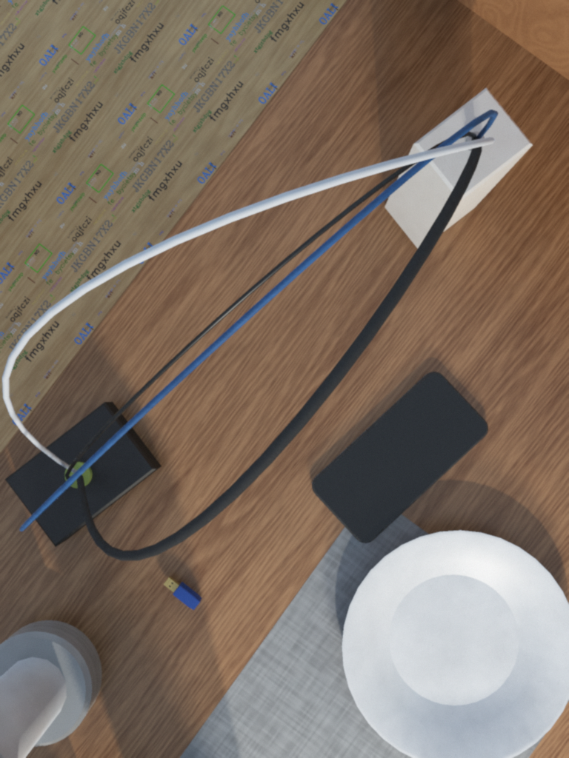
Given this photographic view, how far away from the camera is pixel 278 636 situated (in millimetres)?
554

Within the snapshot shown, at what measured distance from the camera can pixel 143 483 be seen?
561 millimetres

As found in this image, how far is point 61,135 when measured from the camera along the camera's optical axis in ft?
4.168

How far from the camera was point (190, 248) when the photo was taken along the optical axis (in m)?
0.568

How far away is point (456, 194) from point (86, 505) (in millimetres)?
360

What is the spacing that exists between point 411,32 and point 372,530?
465 millimetres

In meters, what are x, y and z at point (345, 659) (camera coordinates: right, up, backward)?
(0.053, -0.245, -0.528)

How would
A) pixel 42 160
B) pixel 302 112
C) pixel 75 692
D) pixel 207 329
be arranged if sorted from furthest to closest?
pixel 42 160
pixel 302 112
pixel 75 692
pixel 207 329

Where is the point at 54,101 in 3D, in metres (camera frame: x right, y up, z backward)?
(-0.483, 0.584, -1.273)

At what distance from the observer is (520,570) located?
534 millimetres

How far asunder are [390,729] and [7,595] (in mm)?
365

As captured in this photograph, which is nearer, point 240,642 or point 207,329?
point 207,329

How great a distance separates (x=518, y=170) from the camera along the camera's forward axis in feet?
1.851

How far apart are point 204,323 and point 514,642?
1.324ft

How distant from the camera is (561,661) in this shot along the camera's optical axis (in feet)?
1.735

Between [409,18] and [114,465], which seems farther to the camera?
[409,18]

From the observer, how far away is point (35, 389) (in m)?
1.253
